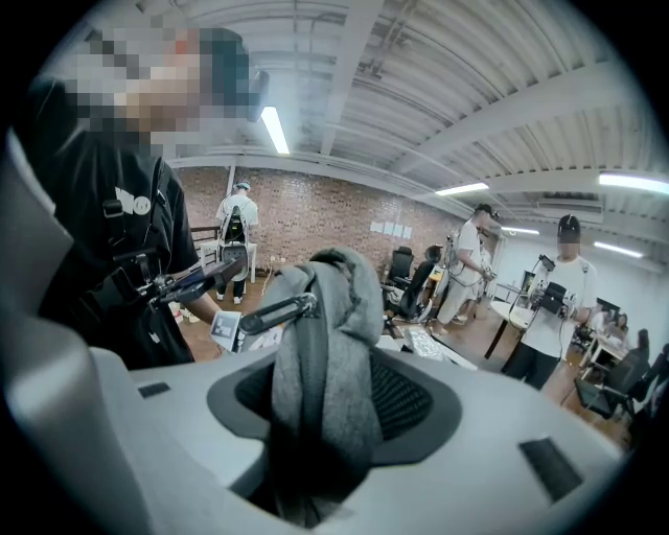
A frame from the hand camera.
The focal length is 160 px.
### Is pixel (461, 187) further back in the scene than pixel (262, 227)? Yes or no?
no

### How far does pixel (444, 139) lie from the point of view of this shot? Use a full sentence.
Pixel (444, 139) sits 1.55 m from the camera.

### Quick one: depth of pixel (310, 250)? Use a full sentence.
Pixel (310, 250) appears at a camera distance of 3.58 m.

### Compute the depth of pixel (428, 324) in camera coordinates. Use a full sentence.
Looking through the camera, pixel (428, 324) is about 2.35 m away.

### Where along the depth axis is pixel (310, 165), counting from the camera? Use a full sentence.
Relative to the camera, pixel (310, 165) sits at a depth of 3.08 m.

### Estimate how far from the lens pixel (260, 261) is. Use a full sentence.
Pixel (260, 261) sits 3.43 m from the camera.

